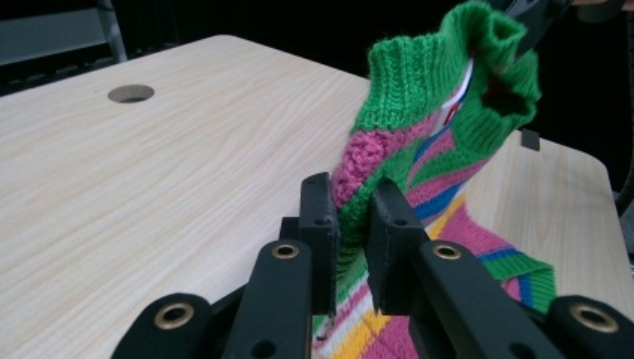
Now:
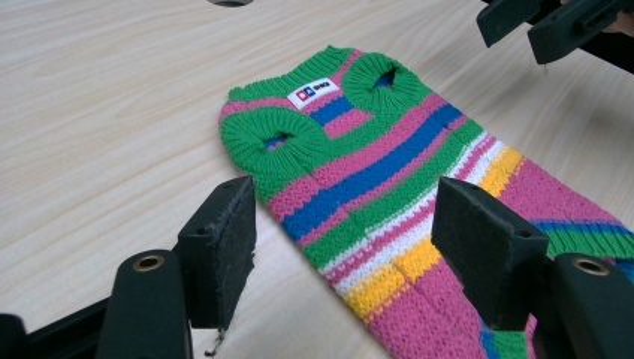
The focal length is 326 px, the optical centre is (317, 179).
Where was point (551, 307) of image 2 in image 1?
on the gripper
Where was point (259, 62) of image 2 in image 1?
[158, 142]
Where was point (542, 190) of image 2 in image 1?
hidden
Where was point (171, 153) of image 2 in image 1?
[79, 224]
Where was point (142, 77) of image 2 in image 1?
[52, 168]
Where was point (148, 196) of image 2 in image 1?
[58, 262]
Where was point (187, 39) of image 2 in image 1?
[94, 133]
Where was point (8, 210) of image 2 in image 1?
out of view
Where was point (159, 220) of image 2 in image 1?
[68, 279]
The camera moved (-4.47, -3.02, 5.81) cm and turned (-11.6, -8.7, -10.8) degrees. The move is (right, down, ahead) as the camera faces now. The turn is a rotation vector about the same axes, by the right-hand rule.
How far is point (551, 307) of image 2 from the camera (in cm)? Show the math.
Match in image 1: it moves with the camera, so can't triangulate
Depth ≈ 6.4 cm
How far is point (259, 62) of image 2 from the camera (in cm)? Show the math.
Match in image 1: (158, 142)
Lens distortion: small
Without the rotation = (158, 142) rotated by (11.6, 8.7, 10.8) degrees = (224, 52)
Disparity in x = 224 − 259 = -35 px
Pixels from centre = 224 − 317 = -93 px
Depth = (focal length × move right − pixels from centre × move ahead) ÷ disparity = (326 × (-4.47) − (-93) × 5.81) ÷ (-35) = (-1457.22 − (-540.33)) ÷ (-35) = -916.89 ÷ (-35) = 26.2 cm
